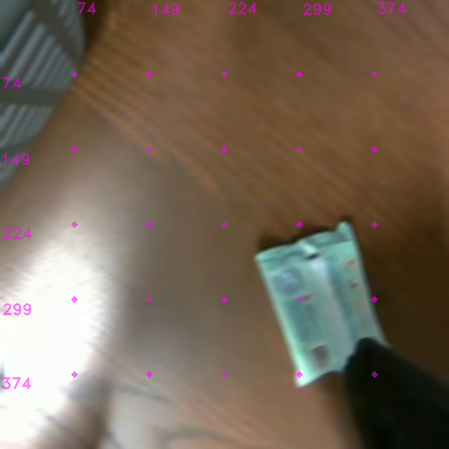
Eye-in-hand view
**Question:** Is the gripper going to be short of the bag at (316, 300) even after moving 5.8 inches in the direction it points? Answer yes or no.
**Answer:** yes

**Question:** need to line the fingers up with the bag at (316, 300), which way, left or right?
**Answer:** right

